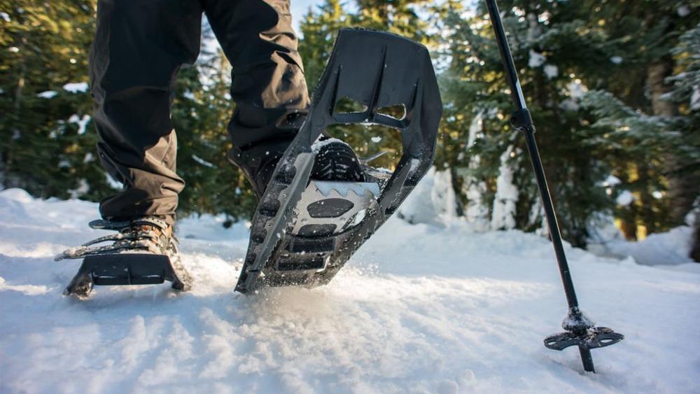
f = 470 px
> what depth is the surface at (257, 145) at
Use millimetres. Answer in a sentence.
The surface at (257, 145) has a depth from the camera of 974 mm.
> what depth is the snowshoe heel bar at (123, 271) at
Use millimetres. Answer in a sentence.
The snowshoe heel bar at (123, 271) has a depth from the camera of 891 mm.
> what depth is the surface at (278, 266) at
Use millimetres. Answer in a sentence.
The surface at (278, 266) has a depth from the camera of 958 mm.
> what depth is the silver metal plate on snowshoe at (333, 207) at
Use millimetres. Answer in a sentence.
The silver metal plate on snowshoe at (333, 207) has a depth from the camera of 877 mm.
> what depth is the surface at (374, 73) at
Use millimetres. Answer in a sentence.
The surface at (374, 73) has a depth from the camera of 797 mm.
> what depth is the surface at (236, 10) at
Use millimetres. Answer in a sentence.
The surface at (236, 10) has a depth from the camera of 1034 mm.
